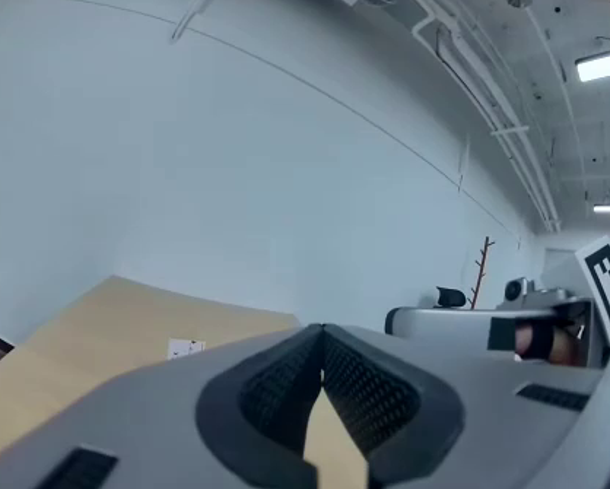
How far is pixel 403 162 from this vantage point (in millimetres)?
1463

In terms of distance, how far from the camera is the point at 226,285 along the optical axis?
1.104 metres

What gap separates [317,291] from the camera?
1.317 metres

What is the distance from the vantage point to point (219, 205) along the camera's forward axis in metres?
1.031

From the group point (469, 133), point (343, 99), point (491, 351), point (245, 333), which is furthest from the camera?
point (469, 133)

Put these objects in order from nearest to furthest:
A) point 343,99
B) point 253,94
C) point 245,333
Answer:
1. point 245,333
2. point 253,94
3. point 343,99

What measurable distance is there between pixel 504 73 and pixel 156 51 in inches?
103.79

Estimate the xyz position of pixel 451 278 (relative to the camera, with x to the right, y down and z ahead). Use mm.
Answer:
(1417, 362, 1905)

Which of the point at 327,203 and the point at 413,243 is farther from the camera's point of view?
the point at 413,243

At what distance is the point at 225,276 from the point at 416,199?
56.77 inches

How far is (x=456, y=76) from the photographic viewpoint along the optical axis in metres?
1.165

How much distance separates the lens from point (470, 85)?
3.849ft

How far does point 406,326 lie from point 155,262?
1.130 metres

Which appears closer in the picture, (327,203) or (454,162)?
(327,203)

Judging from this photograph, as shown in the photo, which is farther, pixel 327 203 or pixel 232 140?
pixel 327 203

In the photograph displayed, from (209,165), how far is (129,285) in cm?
66.7

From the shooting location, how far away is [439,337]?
0.112 metres

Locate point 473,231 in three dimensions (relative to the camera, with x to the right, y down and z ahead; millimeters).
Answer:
(1806, -96, 2002)

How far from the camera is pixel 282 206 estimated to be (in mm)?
1156

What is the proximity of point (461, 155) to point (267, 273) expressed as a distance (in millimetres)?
2129

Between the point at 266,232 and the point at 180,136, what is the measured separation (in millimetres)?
645

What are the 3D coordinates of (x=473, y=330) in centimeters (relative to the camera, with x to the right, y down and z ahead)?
(9.4, 5.2, 10.4)

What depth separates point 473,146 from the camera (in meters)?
1.871
